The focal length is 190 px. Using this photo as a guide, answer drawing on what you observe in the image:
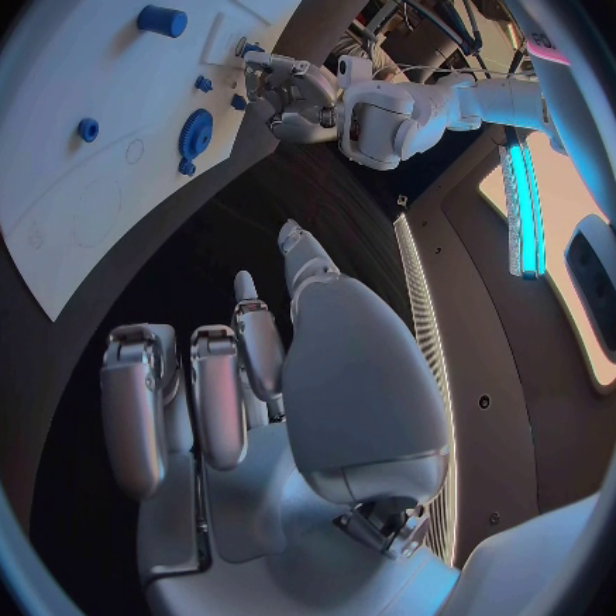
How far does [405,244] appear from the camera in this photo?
210.3 centimetres

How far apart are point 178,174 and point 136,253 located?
11.9cm

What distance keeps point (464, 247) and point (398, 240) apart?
0.88m

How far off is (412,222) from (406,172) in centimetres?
57.4

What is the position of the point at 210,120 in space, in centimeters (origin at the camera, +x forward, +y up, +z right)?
(19.1, 20.7, -13.0)

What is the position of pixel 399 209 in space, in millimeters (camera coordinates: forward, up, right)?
(2353, 1097, 1284)

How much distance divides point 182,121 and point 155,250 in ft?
0.66

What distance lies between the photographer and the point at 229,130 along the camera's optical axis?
0.27m

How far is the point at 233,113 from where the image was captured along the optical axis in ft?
0.81

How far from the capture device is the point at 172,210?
0.885 feet

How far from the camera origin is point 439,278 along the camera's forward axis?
1557mm

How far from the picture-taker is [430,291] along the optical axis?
5.157ft

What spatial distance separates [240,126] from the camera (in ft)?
1.01

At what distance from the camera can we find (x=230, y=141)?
30.6 cm

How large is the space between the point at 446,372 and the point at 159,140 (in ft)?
5.37

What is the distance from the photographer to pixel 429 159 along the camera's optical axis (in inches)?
81.31

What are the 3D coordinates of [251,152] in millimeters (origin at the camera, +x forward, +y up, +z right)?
(469, 363, -160)
